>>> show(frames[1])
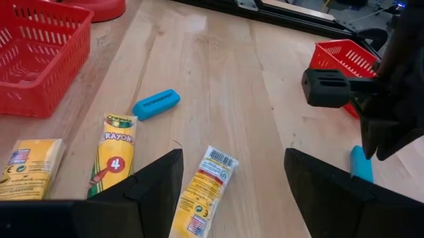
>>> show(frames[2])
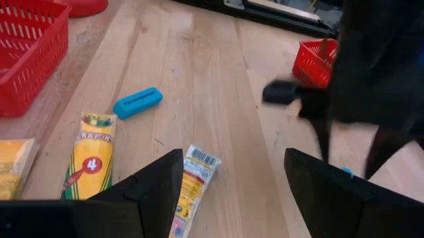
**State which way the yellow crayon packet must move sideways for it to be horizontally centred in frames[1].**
Right

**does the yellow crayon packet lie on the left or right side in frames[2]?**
Left

